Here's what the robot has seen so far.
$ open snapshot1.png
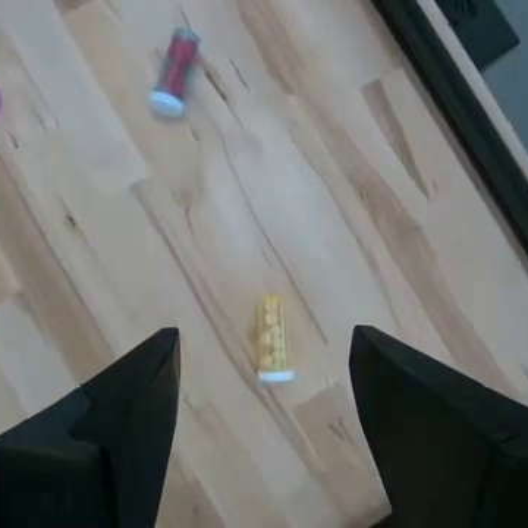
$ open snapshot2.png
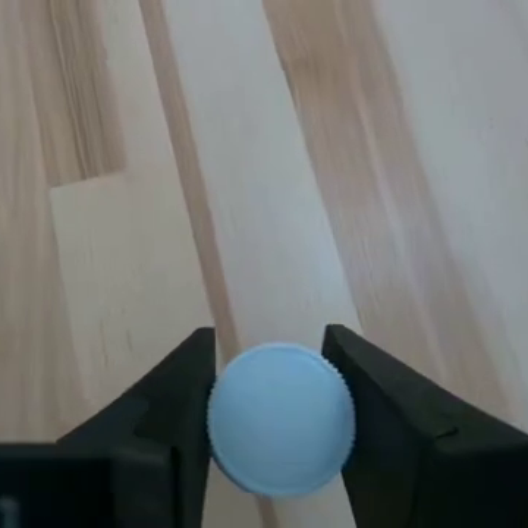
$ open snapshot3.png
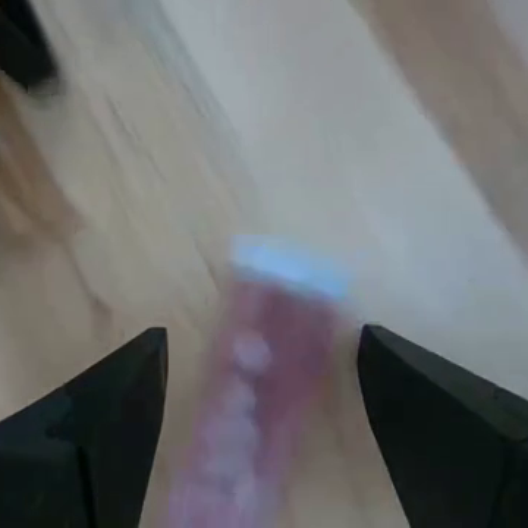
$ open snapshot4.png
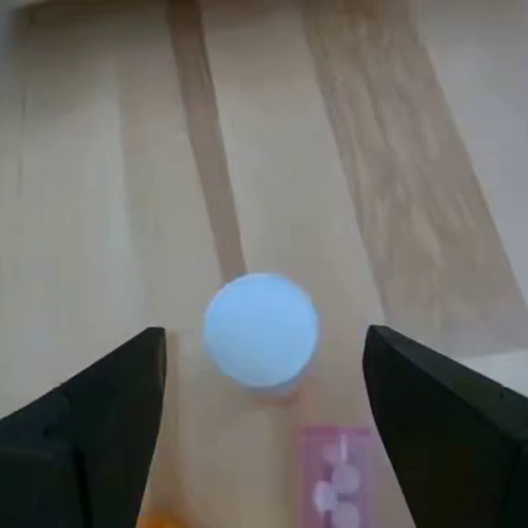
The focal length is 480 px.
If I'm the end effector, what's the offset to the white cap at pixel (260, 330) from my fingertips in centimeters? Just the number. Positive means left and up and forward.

(+0.3, +0.6, -0.3)

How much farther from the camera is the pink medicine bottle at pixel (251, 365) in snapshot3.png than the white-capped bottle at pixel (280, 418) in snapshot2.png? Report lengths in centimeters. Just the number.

3.6

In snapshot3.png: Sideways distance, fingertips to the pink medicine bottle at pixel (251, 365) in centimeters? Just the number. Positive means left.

+0.4

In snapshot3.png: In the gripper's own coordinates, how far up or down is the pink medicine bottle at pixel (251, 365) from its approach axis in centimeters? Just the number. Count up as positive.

-0.8

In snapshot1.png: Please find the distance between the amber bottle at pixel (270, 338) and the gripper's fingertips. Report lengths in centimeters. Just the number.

26.0

